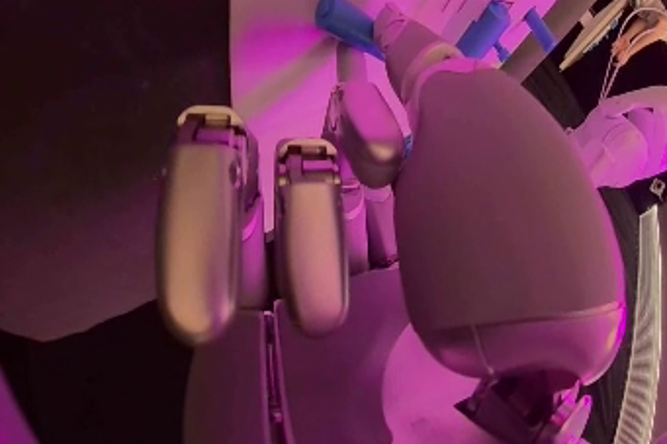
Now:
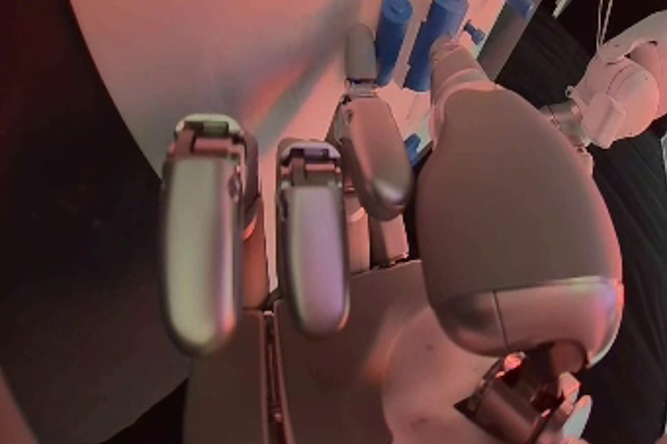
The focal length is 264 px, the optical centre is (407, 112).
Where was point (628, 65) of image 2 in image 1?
[624, 122]
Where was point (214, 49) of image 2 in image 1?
out of view
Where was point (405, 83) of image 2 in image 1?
hidden
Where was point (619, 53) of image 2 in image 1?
[617, 110]
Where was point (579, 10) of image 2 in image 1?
[583, 74]
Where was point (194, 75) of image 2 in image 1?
out of view
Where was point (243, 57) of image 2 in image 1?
out of view
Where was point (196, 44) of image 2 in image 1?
out of view
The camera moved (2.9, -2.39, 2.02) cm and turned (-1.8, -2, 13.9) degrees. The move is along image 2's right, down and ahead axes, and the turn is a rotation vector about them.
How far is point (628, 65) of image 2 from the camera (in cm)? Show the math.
Same point in image 1: (624, 122)
Lens distortion: too large to triangulate
Depth ≈ 26.5 cm
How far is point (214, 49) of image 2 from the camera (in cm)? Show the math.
Same point in image 1: out of view, so can't triangulate
Depth ≈ 8.0 cm
